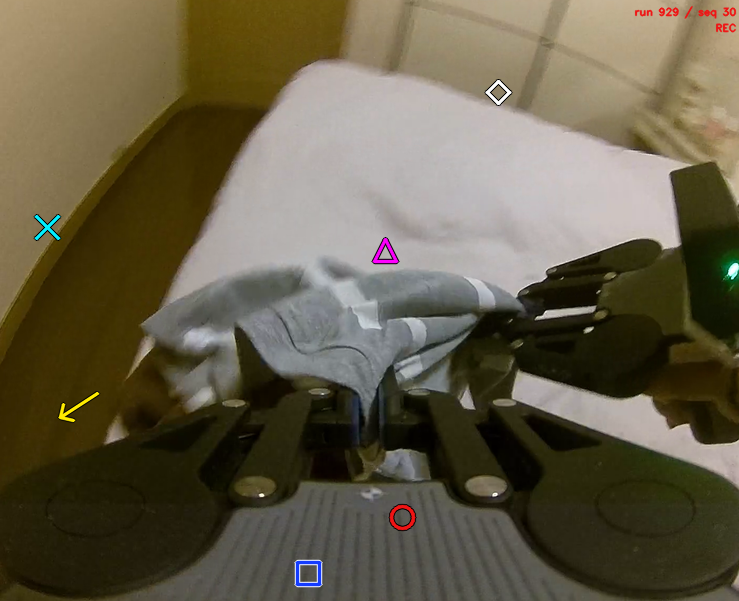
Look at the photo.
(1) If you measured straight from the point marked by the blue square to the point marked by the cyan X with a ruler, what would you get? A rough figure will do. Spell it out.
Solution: one hundred sixty centimetres
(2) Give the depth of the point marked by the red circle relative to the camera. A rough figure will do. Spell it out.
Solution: six centimetres
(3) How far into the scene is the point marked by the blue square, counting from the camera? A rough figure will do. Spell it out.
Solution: five centimetres
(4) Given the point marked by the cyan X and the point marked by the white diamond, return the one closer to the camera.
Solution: the point marked by the cyan X
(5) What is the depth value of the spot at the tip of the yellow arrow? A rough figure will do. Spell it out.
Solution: eighty-one centimetres
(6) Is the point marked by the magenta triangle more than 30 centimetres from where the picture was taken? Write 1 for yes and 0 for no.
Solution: 1
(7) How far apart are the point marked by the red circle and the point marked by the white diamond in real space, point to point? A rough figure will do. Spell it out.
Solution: two hundred thirty-one centimetres
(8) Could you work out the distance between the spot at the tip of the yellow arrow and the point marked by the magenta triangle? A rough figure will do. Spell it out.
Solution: ninety-nine centimetres
